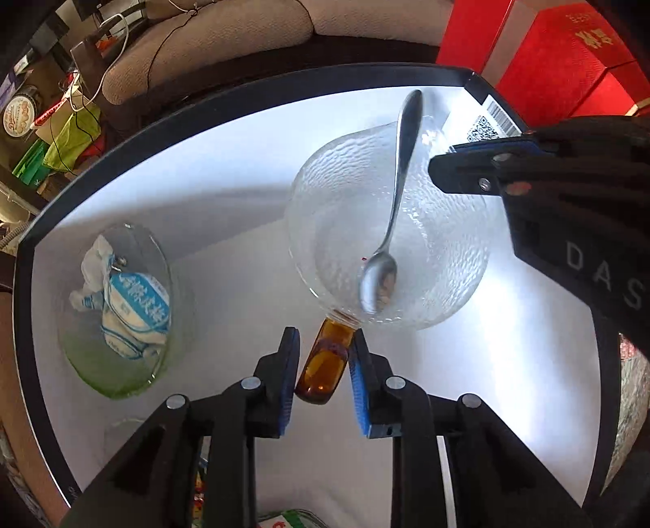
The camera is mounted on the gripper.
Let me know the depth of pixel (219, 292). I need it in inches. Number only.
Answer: 6.9
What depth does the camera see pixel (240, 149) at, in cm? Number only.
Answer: 10.3
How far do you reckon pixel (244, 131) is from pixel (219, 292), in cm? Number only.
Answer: 12.0
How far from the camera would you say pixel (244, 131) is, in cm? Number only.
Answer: 9.4
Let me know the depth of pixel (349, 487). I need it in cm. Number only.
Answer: 13.9
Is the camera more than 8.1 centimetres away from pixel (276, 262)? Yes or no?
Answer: Yes.
